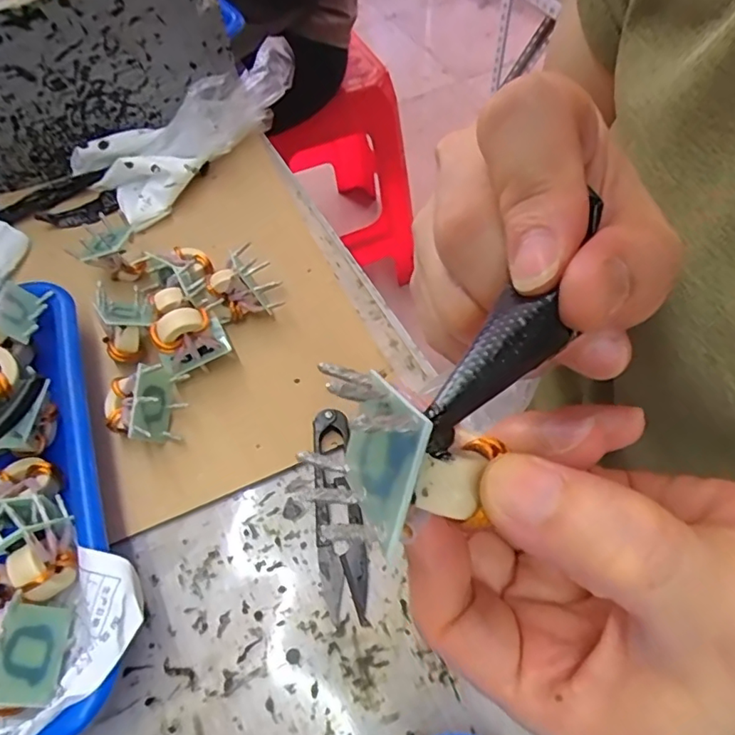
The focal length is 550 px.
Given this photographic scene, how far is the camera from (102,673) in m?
0.216

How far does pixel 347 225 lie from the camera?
1469mm

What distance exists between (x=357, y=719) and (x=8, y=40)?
43.2 centimetres

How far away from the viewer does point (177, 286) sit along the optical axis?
0.329 metres

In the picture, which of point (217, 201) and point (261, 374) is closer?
point (261, 374)

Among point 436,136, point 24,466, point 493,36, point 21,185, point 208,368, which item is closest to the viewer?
point 24,466

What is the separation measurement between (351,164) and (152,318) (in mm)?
1050

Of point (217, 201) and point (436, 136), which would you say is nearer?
point (217, 201)

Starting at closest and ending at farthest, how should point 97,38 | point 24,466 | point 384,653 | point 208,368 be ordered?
point 384,653, point 24,466, point 208,368, point 97,38

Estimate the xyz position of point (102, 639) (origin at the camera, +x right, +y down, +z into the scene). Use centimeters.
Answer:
(-10.5, 10.8, 22.0)

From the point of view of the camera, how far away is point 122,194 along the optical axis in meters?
0.404

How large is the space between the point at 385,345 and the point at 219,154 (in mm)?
207

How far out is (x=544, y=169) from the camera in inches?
4.39

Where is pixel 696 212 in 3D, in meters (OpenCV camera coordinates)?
(0.113, -0.053, 0.189)

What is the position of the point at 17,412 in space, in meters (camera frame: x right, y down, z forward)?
(-0.164, 0.021, 0.260)

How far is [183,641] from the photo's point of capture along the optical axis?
25.2 centimetres

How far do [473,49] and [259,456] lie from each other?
172.1cm

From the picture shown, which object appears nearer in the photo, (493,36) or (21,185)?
(21,185)

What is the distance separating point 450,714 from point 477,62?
178.8cm

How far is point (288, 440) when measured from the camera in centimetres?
30.1

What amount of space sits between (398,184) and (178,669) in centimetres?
98.3

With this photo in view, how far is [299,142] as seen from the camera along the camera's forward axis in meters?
0.884

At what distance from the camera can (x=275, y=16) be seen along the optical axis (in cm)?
68.4
